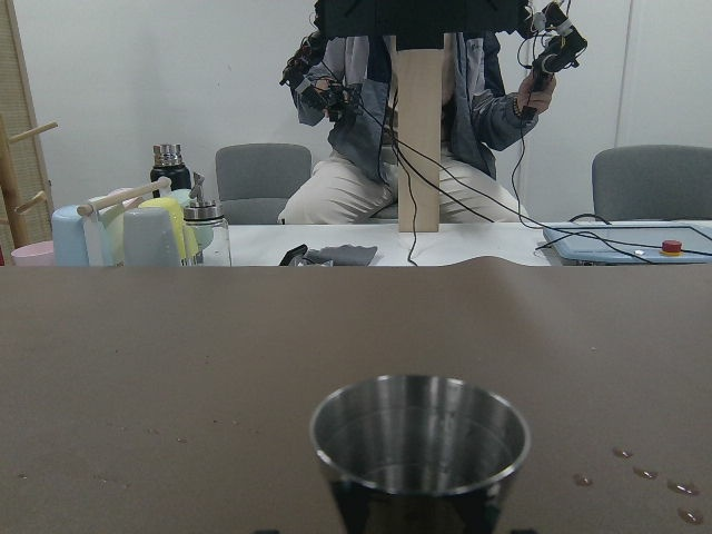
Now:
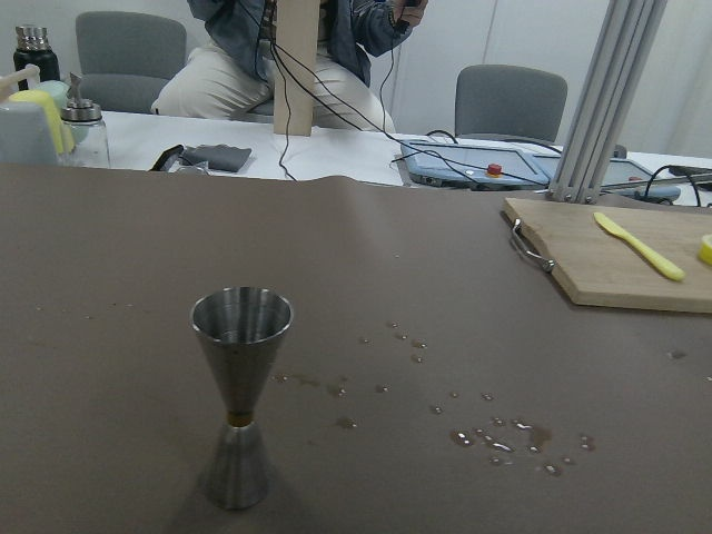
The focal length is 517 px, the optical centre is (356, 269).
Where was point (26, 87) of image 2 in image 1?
[157, 197]
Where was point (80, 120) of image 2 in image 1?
[202, 219]
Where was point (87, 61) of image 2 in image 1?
[224, 189]
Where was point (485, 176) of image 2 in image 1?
[660, 255]
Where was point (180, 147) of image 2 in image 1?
[304, 247]
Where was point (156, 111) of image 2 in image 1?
[282, 221]
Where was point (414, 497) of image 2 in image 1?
out of view
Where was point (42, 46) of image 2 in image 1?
[176, 161]
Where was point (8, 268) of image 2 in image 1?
[99, 376]
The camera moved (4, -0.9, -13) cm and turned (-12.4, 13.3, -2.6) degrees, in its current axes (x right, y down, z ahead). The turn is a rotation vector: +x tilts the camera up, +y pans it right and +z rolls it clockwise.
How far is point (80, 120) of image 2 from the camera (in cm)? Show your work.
Match in image 1: (202, 219)
Lens distortion: small
Corrected for the turn = (202, 219) rotated by (12.4, -13.3, 2.6) degrees = (52, 78)
Disparity in y = 78 - 120 = -42 px
Pixels from centre = 78 - 269 = -191 px
Depth = (focal length * move down - pixels from centre * move ahead) / disparity = (517 * (-0.9) - (-191) * (-13)) / (-42) = (-465.3 - 2483) / (-42) = -2948.3 / (-42) = 70.2 cm
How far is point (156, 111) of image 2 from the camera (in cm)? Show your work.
Match in image 1: (282, 221)
Lens distortion: small
Corrected for the turn = (282, 221) rotated by (12.4, -13.3, 2.6) degrees = (151, 90)
Disparity in y = 90 - 111 = -21 px
Pixels from centre = 90 - 269 = -179 px
Depth = (focal length * move down - pixels from centre * move ahead) / disparity = (517 * (-0.9) - (-179) * (-13)) / (-21) = (-465.3 - 2327) / (-21) = -2792.3 / (-21) = 133.0 cm
